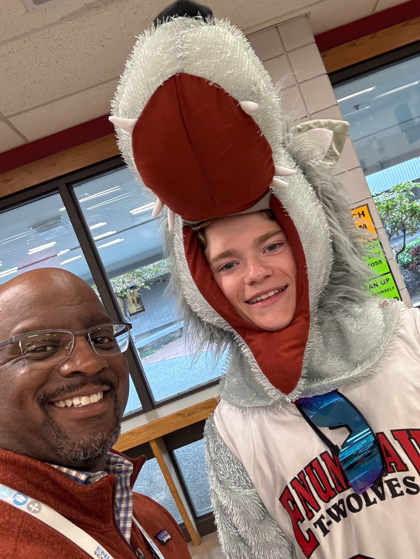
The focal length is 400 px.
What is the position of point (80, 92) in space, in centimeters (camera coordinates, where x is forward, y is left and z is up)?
(228, 74, 106)

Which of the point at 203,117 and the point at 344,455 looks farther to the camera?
the point at 344,455

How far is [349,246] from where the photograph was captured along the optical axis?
2.89ft

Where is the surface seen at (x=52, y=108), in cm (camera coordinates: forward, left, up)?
(233, 91, 99)

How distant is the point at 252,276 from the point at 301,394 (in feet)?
0.89

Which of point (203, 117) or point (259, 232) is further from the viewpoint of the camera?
point (259, 232)

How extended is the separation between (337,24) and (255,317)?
256cm

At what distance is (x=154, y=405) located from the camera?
2770 millimetres

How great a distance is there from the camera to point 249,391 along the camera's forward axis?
0.90 meters

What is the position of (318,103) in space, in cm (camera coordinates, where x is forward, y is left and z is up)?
(241, -65, 106)

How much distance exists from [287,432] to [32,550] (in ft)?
1.65

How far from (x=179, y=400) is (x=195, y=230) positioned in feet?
6.95

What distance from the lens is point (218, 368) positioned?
281cm

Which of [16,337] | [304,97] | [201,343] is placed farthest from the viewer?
[304,97]

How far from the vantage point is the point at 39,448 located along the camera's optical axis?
74 cm

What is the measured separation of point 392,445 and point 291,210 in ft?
1.63

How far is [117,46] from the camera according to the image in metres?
2.04

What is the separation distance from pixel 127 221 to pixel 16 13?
1429 mm

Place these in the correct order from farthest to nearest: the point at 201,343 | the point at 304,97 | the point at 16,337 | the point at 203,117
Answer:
the point at 304,97 > the point at 201,343 > the point at 16,337 > the point at 203,117

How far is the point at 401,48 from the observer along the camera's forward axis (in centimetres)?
274

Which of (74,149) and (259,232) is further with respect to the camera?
(74,149)

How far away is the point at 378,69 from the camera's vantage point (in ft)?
9.16

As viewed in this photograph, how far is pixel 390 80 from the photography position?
9.27 ft
